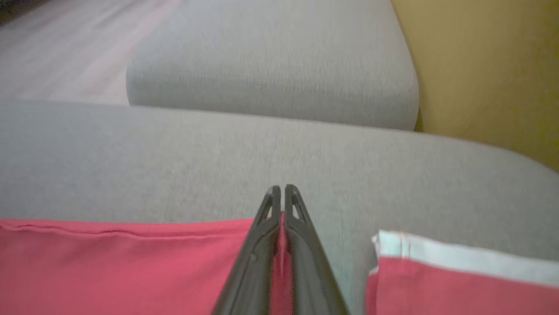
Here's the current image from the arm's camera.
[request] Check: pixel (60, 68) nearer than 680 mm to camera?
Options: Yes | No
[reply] No
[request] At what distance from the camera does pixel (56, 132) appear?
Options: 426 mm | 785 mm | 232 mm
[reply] 232 mm
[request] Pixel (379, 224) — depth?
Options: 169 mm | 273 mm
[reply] 169 mm
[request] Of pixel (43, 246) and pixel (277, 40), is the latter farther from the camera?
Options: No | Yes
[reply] Yes
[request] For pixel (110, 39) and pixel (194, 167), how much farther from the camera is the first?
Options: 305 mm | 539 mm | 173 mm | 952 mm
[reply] 952 mm
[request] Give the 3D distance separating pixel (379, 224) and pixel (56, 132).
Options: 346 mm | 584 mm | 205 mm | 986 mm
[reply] 346 mm
